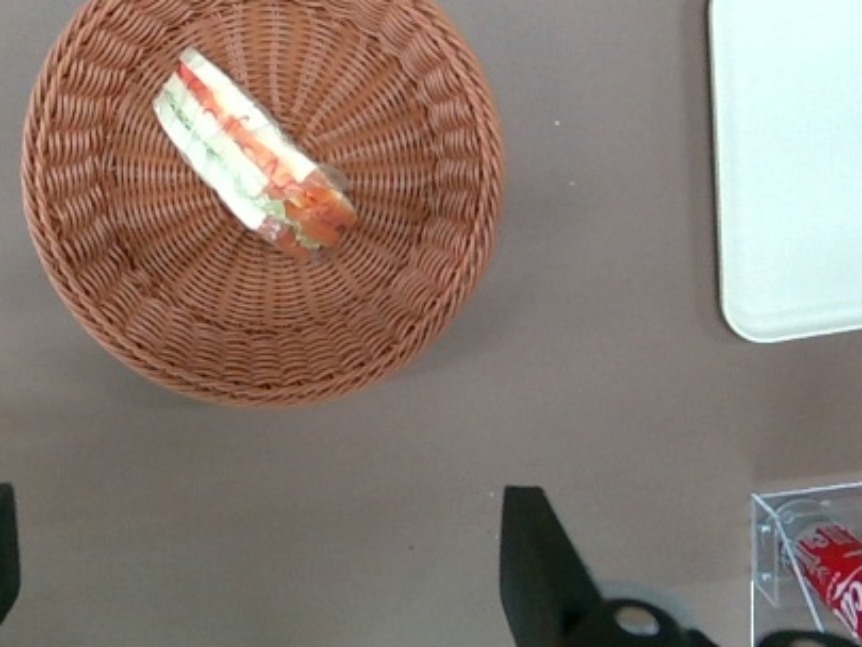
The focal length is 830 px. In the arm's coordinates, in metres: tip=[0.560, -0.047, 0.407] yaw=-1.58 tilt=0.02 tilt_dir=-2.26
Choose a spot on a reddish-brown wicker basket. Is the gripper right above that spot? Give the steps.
Reddish-brown wicker basket: at (324, 32)
Spot straight below the gripper: (295, 232)
Error right in the image ≈ 0.019 m
Error up in the image ≈ 0.114 m
Image right, in the arm's axes = (cos(yaw), sin(yaw)) = (cos(-1.58), sin(-1.58)) = (-0.009, -1.000)
Image up, in the arm's axes = (-sin(yaw), cos(yaw)) = (1.000, -0.009)
Move = error right × image right + error up × image up = 0.019 × (-0.009, -1.000) + 0.114 × (1.000, -0.009) = (0.114, -0.020) m
Goal = tip + move = (0.560, -0.047) + (0.114, -0.020) = (0.674, -0.067) m
Length of the move = √(0.114² + (-0.020)²) = 0.116 m
Lined up (within 0.02 m)? 0.116 ≥ 0.02, so no
